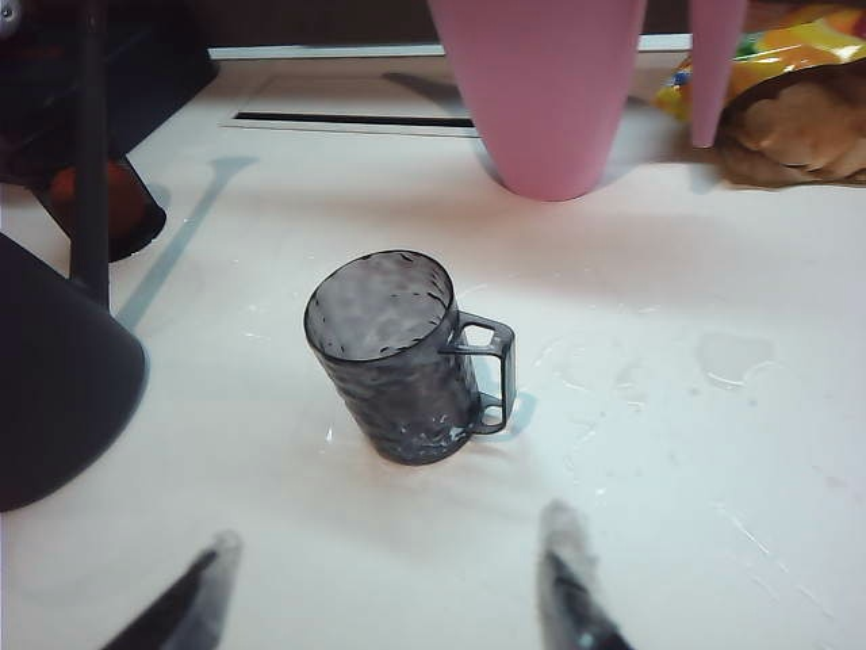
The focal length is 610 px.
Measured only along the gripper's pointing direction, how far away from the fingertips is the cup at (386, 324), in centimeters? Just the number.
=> 22.4
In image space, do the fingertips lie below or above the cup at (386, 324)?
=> below
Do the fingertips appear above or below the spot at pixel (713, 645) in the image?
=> above
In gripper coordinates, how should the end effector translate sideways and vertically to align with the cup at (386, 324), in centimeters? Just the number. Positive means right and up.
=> -2.6, -9.5
